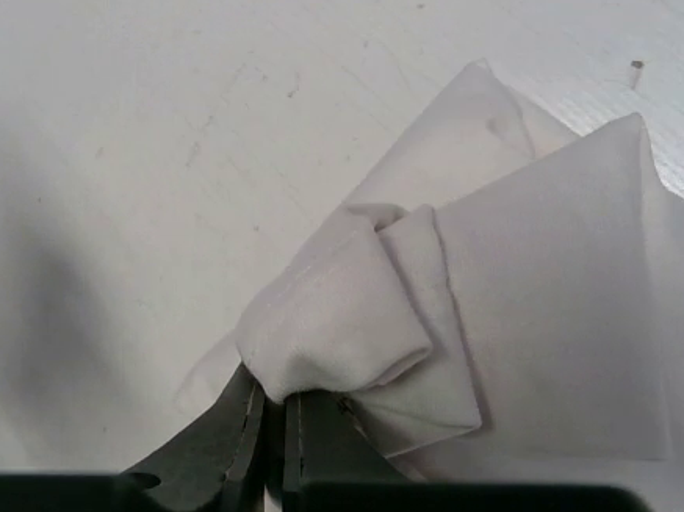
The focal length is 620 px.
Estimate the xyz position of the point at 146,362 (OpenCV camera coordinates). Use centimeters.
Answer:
(-10.0, 5.4, 30.4)

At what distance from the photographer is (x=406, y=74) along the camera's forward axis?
0.261 m

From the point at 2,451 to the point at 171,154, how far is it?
0.675 ft

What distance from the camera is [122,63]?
1.087ft

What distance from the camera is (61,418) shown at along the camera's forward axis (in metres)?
0.326

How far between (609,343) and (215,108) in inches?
8.08

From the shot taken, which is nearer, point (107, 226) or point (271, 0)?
point (271, 0)

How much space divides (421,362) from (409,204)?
10.2 cm

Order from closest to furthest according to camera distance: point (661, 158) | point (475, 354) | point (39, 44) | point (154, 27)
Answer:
point (475, 354) → point (661, 158) → point (154, 27) → point (39, 44)

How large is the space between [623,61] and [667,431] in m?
0.129

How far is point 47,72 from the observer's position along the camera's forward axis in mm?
357

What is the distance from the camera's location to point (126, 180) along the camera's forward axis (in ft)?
1.056

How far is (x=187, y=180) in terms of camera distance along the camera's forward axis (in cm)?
30.4

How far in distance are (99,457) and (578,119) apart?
0.912 feet

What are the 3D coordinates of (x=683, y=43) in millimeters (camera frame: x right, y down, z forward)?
(117, -73, 221)

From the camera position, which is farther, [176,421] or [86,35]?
[86,35]

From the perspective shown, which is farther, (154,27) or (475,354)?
(154,27)

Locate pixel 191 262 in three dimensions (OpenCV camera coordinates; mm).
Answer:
(-74, 3, 298)

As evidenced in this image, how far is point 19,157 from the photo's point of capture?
360 millimetres

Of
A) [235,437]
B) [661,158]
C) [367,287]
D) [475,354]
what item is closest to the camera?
[235,437]

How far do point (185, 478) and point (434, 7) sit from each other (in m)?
0.235

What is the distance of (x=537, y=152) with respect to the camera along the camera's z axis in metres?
0.236

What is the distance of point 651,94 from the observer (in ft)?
0.732
